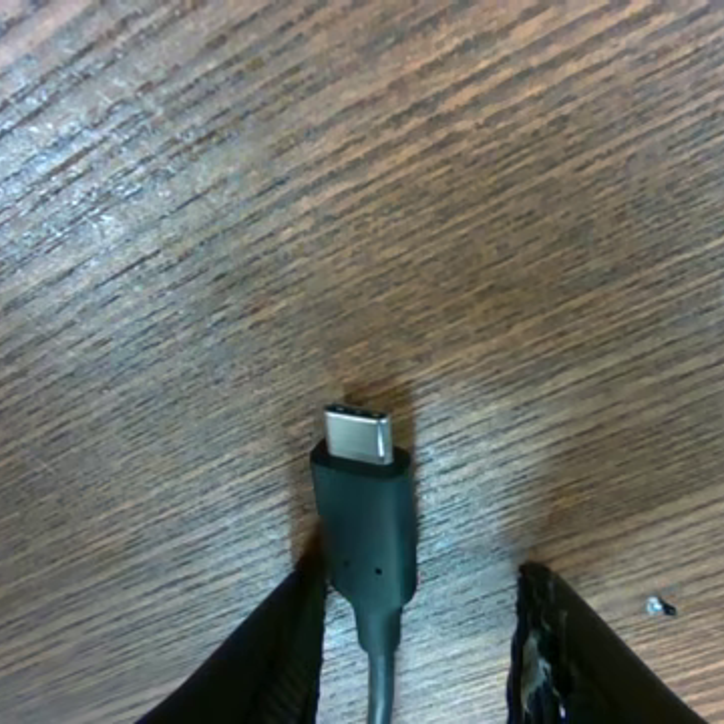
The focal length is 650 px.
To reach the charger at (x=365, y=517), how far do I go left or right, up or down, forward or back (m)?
left by 0.008, up by 0.018 and back by 0.004
